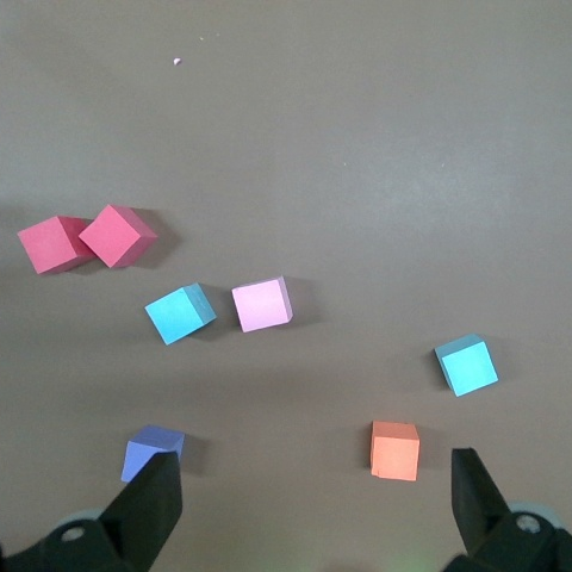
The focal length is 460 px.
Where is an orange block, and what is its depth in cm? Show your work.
Pixel: (395, 451)
Edges: (392, 479), (397, 422)
Size in pixels = √((397 - 392)² + (479 - 422)²) = 57 px
Actual size ≈ 7.8 cm
Depth = focal length · actual size / size in pixels = 460 · 7.8 / 57 = 62.9 cm
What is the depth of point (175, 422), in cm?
68.8
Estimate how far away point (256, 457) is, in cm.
69.3
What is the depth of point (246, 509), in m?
0.702
